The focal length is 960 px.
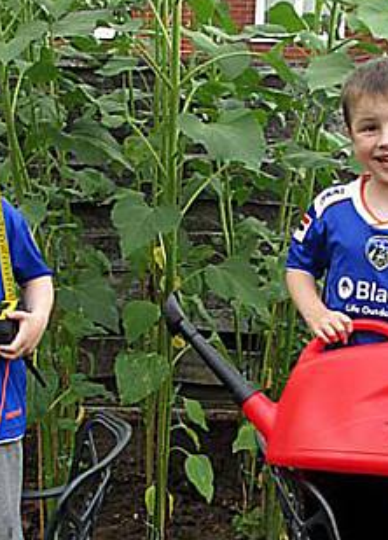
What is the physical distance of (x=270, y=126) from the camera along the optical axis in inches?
122

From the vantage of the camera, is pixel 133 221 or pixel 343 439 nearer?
pixel 343 439

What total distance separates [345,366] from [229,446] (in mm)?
1733

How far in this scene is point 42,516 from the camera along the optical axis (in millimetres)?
2471

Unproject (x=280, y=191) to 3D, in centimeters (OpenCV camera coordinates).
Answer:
(21, -19, 237)

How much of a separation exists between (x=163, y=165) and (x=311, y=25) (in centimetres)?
49

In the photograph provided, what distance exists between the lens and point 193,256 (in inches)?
95.2

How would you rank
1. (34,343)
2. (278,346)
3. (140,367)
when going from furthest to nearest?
(278,346) > (140,367) > (34,343)

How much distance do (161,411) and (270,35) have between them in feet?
2.94

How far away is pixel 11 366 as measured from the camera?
68.5 inches

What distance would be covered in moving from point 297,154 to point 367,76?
18.1 inches

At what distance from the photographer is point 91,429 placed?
1.84 metres

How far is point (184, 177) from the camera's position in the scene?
297 centimetres

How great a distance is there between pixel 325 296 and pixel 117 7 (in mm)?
866

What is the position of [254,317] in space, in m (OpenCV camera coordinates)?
(0.16, 0.12, 2.52)

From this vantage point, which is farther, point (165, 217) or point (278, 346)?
point (278, 346)

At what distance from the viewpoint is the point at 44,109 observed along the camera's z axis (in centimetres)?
224

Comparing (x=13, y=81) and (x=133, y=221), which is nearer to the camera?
(x=133, y=221)

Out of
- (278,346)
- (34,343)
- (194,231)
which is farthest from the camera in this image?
(194,231)

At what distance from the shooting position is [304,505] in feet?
5.70

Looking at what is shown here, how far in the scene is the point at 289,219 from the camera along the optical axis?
246 cm

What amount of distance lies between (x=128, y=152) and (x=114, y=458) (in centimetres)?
89

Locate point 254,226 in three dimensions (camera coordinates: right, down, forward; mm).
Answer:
(147, -106, 2353)
